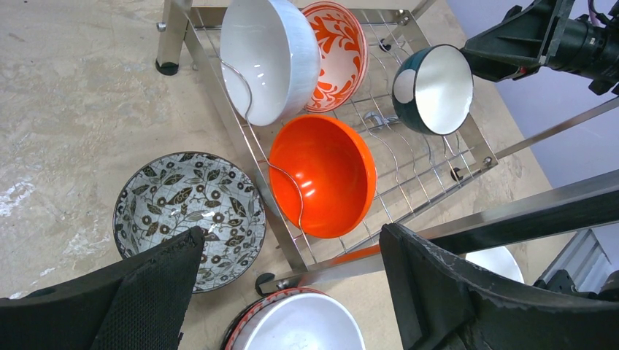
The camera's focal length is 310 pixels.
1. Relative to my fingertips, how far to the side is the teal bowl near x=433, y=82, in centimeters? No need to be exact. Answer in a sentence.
The left-right offset of the teal bowl near x=433, y=82 with respect to the end effector is 16 centimeters right.
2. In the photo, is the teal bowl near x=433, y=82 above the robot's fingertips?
Yes.
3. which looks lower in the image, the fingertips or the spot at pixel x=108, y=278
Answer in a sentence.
In the image, the spot at pixel x=108, y=278 appears lower than the fingertips.
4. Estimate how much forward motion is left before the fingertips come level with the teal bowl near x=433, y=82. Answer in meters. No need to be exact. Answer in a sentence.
The approach depth from the fingertips to the teal bowl near x=433, y=82 is about 0.29 meters.
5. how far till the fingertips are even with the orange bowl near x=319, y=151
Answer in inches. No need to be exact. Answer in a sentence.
In the pointing direction, the distance still to close between the jaws and the orange bowl near x=319, y=151 is 5 inches.
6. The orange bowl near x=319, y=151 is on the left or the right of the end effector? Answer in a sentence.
Horizontally, the orange bowl near x=319, y=151 is offset from the gripper to the right.
